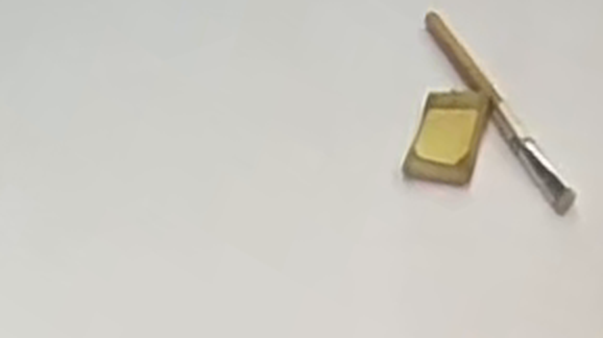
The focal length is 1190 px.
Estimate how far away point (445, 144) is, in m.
0.531
